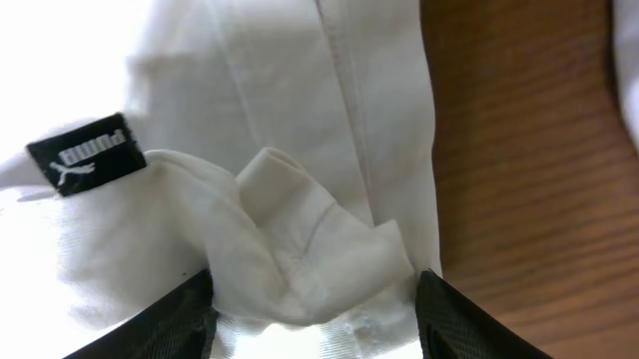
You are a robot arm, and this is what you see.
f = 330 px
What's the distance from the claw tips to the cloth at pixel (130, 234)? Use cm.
~5.4 cm
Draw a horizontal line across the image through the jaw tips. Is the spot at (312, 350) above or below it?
below
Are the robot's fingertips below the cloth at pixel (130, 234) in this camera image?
yes
